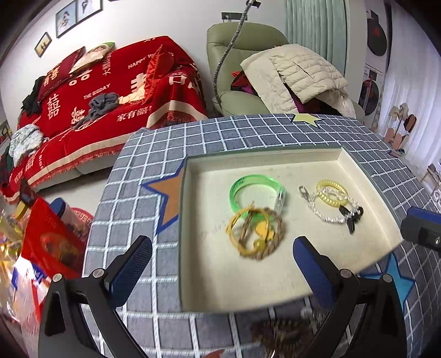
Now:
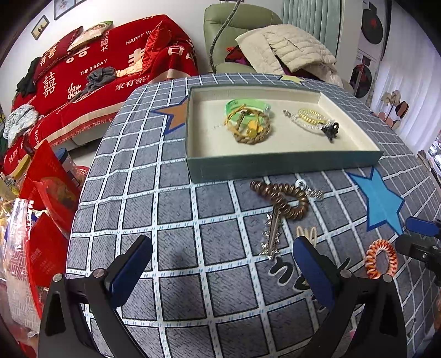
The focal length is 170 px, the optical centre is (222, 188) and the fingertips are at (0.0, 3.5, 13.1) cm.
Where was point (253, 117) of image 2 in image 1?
[262, 218]
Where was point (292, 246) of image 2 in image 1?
out of view
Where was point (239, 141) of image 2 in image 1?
[244, 256]
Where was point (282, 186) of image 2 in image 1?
[286, 321]
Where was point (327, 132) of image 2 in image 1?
[349, 222]
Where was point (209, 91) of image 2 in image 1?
[209, 161]
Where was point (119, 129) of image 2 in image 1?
[109, 210]
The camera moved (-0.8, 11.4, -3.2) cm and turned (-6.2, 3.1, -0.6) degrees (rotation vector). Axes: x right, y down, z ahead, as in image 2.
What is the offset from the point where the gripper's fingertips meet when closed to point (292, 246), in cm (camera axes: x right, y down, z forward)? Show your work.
Match in image 1: out of view, so can't triangulate
Estimated depth ≈ 13.4 cm
Right of the camera ≈ 6.1 cm
Down from the camera ≈ 5.0 cm
Offset = (right, down, depth) − fingertips = (6.1, 5.0, 13.4) − (0.0, 3.5, 13.1) = (6.1, 1.5, 0.3) cm
Between the fingers? no
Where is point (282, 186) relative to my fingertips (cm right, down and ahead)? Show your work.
Match in image 1: (286, 321)
Lens distortion: too large to triangulate
Estimated depth ≈ 16.2 cm
Right of the camera ≈ 6.0 cm
Down from the camera ≈ -0.2 cm
Offset = (right, down, depth) − fingertips = (6.0, -0.2, 16.2) − (0.0, 3.5, 13.1) = (6.0, -3.7, 3.1) cm
Between the fingers? no
